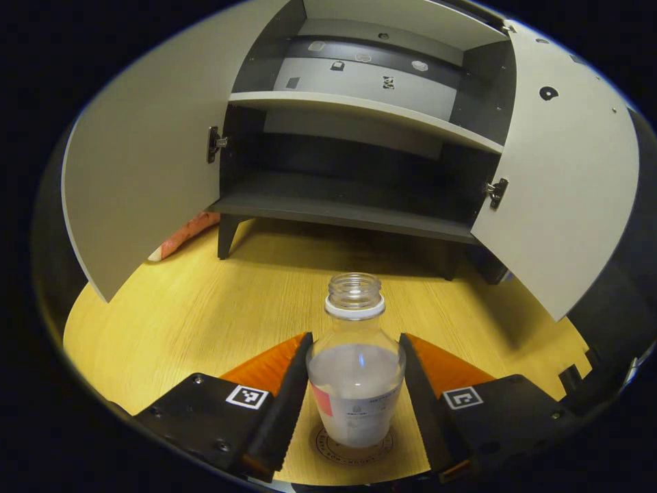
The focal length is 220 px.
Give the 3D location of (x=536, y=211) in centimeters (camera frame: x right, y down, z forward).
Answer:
(28.1, -5.7, 19.4)

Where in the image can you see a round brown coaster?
(348, 454)

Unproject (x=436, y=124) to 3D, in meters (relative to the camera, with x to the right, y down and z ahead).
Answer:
(0.150, -0.207, 0.245)

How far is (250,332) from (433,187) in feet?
1.851

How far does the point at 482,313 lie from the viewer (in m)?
0.336

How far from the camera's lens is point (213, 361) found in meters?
0.224

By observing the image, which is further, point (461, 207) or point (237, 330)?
point (461, 207)

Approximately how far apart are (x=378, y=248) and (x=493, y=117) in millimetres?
437

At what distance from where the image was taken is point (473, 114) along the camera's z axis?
13.35 inches

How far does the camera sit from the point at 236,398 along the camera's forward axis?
0.062 meters

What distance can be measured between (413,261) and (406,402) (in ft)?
1.138

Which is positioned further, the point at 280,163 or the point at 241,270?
the point at 280,163

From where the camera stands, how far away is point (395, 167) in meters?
0.530

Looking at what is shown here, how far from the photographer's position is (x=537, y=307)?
1.132 ft

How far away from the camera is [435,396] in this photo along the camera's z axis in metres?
0.065

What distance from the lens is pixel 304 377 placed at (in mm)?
106

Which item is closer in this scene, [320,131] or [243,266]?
[243,266]

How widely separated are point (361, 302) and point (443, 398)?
0.224 feet
